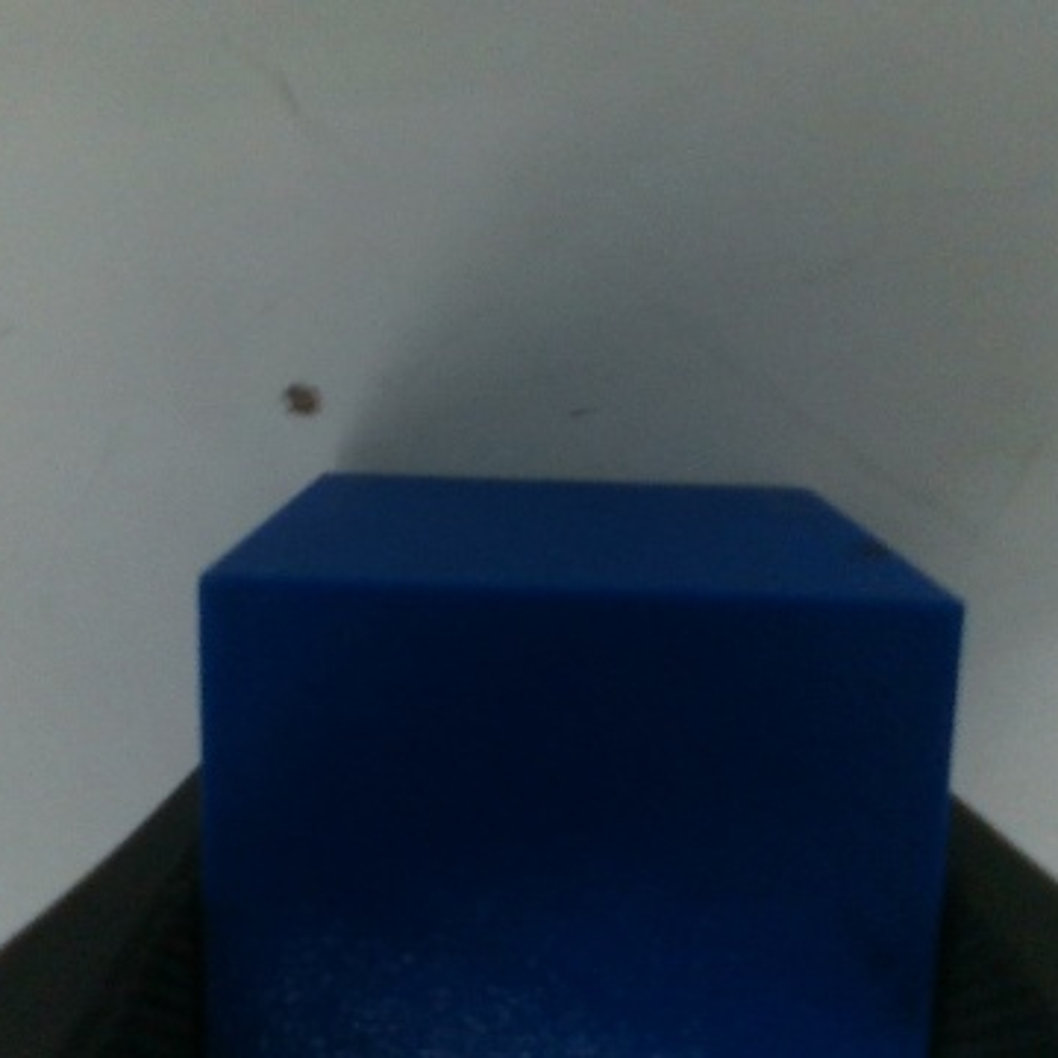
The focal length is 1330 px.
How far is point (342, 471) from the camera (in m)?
0.158
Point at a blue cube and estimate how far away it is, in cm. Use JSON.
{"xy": [580, 768], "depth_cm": 9.9}
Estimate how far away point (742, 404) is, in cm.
15.5
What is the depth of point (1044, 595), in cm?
15.9
